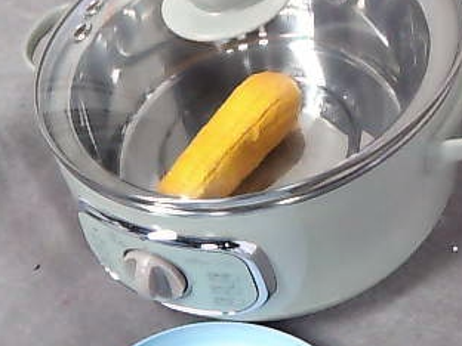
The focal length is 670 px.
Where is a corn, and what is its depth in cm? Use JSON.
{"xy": [231, 135], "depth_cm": 40.6}
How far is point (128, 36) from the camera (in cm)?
44.4
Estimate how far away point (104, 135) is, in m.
0.441
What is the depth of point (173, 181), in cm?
40.6
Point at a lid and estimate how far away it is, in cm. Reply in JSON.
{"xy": [253, 58], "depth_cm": 47.3}
